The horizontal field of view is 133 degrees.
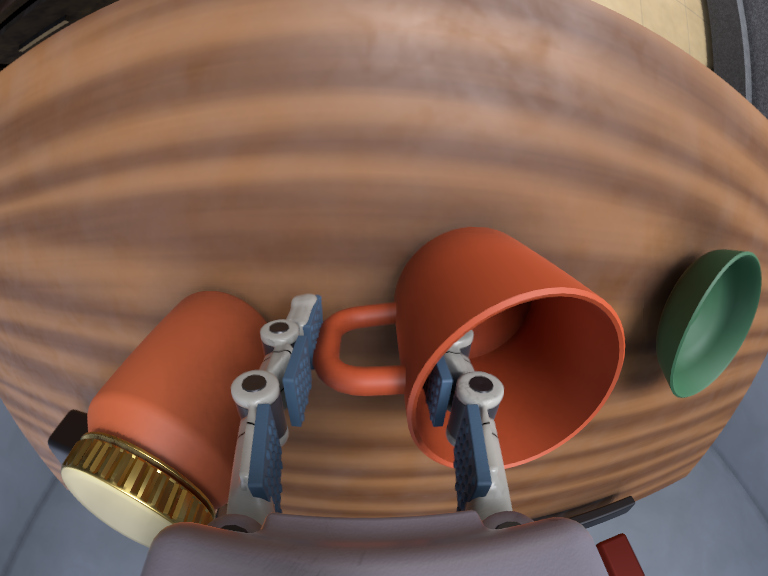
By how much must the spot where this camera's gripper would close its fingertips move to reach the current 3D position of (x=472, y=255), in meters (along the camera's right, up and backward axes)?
(0.042, 0.034, 0.011)

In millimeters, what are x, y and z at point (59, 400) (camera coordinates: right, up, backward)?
(-353, -122, -220)

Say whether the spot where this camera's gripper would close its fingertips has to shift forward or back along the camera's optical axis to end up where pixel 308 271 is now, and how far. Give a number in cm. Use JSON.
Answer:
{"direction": "forward", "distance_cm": 3.9}

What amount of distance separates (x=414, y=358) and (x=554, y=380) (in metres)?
0.088

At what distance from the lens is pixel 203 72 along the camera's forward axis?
128 millimetres

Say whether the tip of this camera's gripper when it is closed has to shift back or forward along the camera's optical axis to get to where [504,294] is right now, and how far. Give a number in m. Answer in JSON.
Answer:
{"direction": "back", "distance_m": 0.044}

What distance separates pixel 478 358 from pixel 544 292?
0.115 m

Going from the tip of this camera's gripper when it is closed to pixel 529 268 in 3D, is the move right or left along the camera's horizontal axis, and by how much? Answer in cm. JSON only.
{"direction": "right", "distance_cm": 5.7}

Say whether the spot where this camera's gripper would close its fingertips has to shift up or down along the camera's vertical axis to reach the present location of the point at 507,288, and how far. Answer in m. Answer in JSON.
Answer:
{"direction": "up", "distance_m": 0.021}

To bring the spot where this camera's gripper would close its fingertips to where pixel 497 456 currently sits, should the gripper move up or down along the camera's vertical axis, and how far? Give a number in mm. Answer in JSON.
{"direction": "down", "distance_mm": 24}

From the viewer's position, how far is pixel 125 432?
0.084 meters

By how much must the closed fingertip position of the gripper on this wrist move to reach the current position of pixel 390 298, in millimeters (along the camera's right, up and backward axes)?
(11, 15, -48)

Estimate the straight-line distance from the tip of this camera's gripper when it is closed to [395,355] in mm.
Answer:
70

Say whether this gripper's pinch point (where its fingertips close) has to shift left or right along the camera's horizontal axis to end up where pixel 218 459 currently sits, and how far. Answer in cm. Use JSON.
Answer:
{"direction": "left", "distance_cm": 5.5}

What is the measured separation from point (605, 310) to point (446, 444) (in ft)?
0.278

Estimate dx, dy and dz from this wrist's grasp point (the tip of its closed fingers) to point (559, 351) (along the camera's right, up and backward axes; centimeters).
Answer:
(9.8, -1.2, -1.3)

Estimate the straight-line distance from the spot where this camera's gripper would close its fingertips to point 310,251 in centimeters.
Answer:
6.2

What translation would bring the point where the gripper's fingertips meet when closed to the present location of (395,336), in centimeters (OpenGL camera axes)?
(1.4, -0.8, -5.9)

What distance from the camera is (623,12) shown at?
2.080 feet

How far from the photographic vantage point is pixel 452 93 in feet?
0.465
